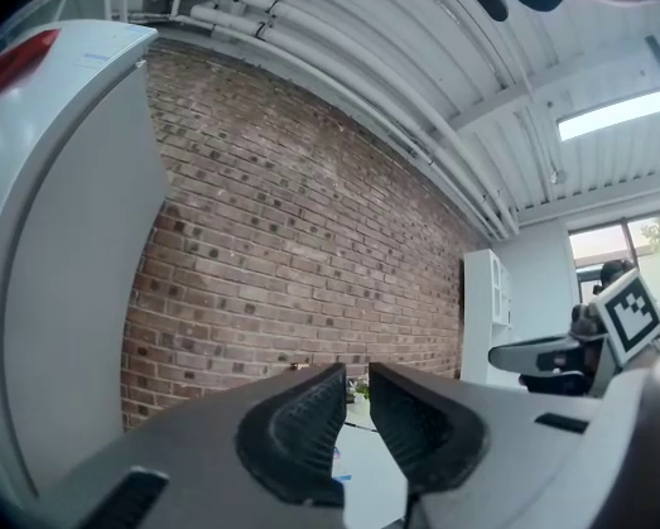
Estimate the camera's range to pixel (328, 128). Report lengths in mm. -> 1067 mm
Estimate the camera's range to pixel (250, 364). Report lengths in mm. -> 678 mm
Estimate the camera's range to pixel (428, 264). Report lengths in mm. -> 1325 mm
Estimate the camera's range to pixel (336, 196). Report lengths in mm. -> 1007 mm
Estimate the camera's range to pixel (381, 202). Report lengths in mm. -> 1177 mm
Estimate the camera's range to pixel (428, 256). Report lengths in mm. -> 1340 mm
